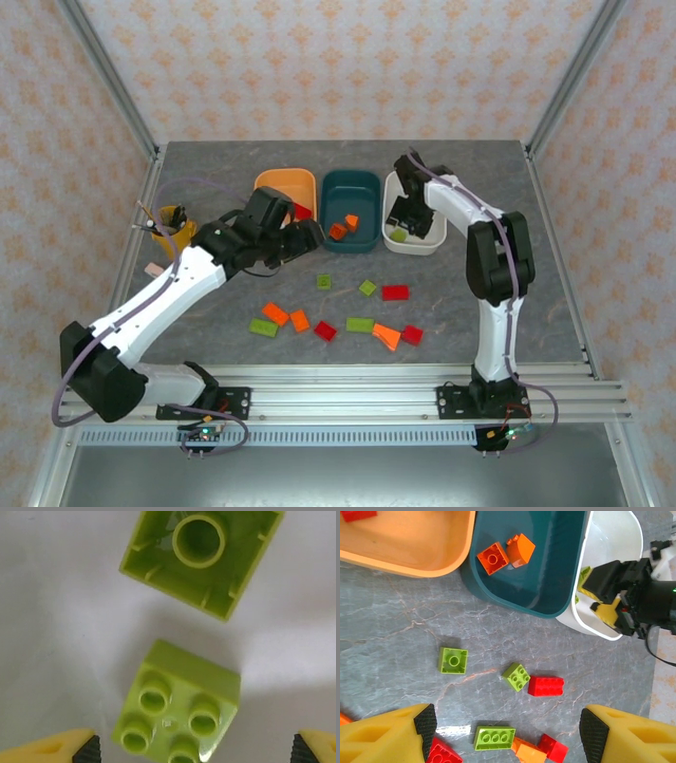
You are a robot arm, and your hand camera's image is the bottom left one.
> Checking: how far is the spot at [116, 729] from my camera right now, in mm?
Roughly 122 mm
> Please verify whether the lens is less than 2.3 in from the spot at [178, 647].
No
